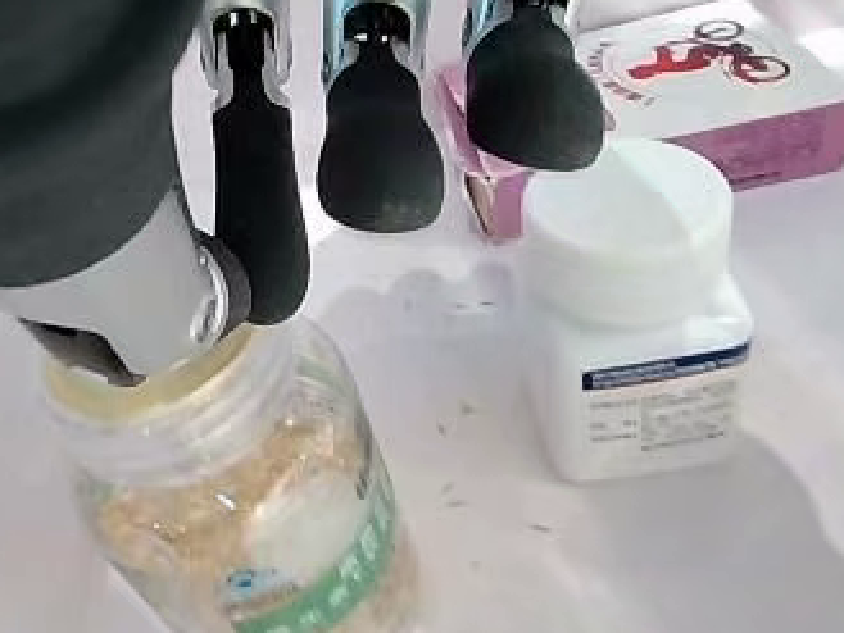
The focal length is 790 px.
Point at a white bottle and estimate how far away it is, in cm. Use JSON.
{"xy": [637, 316], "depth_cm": 14.6}
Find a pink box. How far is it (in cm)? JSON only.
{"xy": [706, 78], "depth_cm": 24.1}
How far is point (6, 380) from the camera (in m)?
0.169
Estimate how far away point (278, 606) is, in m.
0.129
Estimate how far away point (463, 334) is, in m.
0.217
